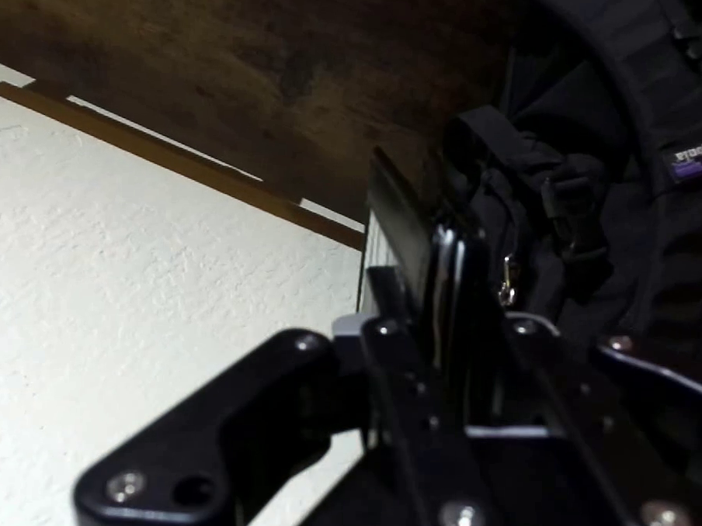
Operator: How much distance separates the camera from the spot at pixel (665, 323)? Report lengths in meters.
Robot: 0.277
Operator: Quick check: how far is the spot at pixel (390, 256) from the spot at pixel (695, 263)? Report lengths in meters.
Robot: 0.180
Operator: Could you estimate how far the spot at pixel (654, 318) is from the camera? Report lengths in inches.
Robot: 10.9
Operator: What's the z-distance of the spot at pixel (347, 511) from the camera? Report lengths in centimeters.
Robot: 8.1
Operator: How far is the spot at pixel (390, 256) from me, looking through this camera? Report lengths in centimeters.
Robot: 17.5
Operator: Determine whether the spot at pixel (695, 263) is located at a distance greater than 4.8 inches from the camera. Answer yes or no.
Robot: Yes
